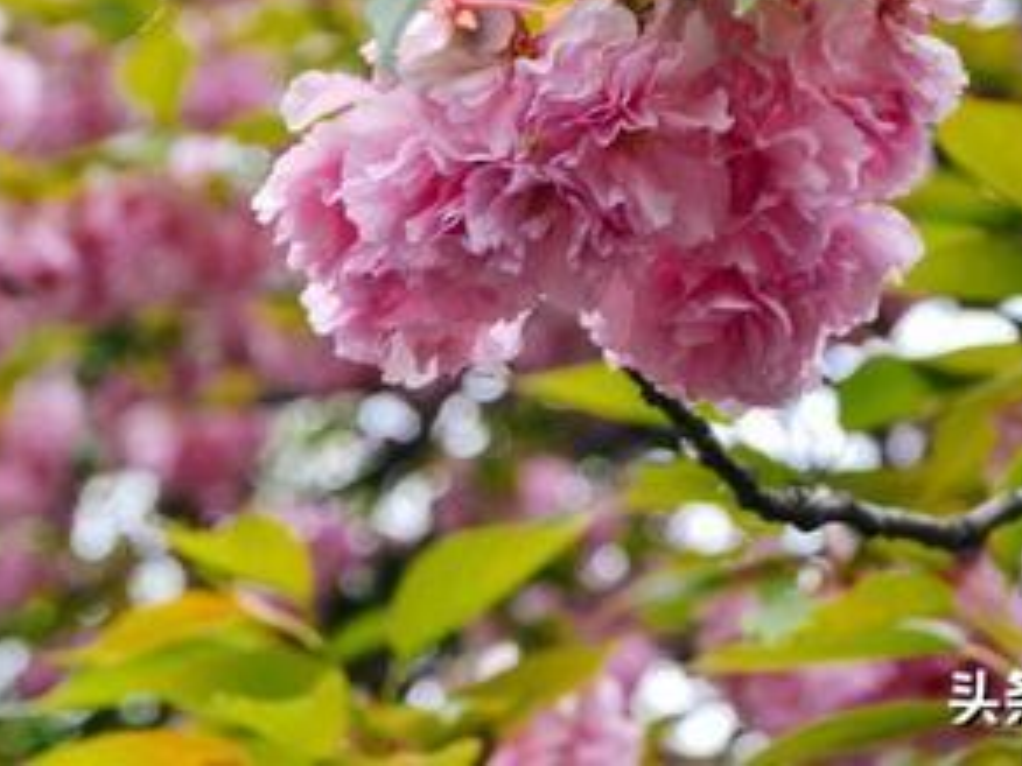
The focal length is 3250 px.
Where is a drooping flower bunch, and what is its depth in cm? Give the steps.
Position in the image: (624, 187)
Edges: (274, 229), (946, 110)
Span in pixels = √((946 − 274)² + (229 − 110)²) = 682 px
Real span ≈ 12.2 cm
Distance from the camera = focal length × real span / span in pixels = 3250 × 12.2 / 682 = 58.1 cm
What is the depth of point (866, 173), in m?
0.602
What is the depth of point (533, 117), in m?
0.573
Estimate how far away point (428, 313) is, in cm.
60.3
